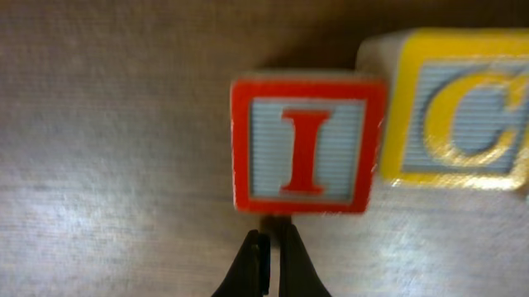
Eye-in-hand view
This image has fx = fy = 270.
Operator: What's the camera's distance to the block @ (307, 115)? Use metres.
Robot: 0.056
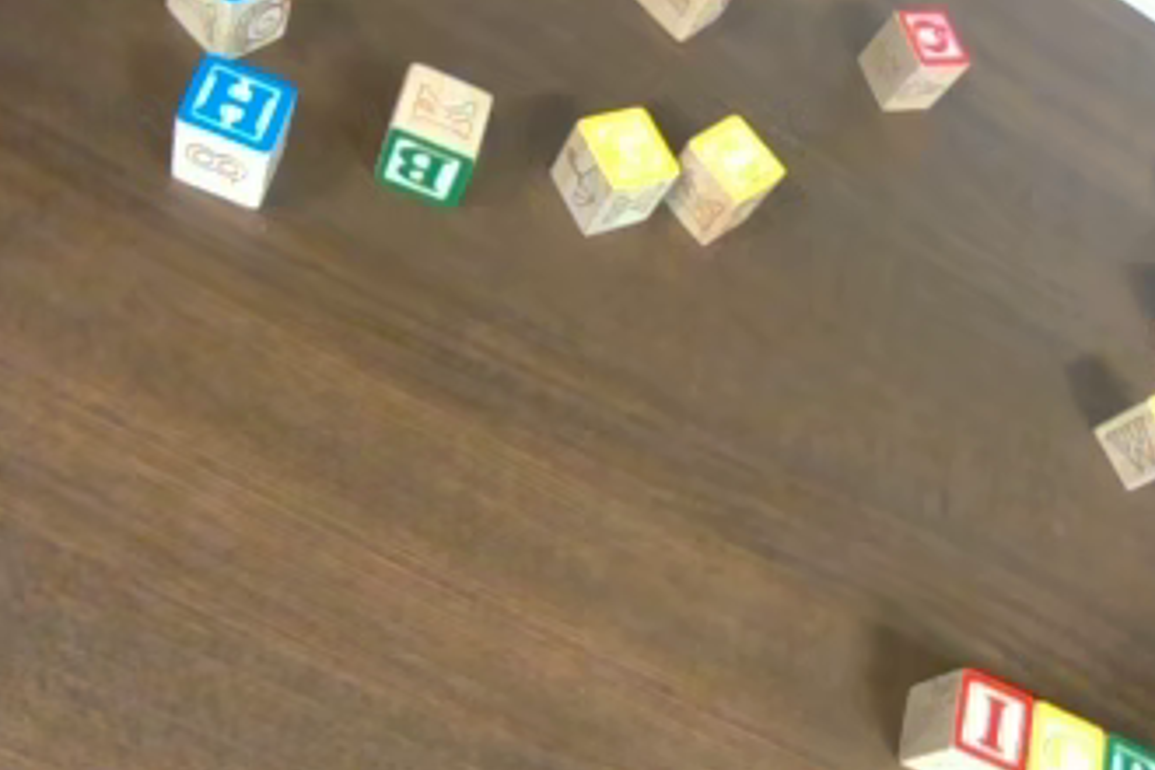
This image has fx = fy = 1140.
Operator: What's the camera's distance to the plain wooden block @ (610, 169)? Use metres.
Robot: 0.397
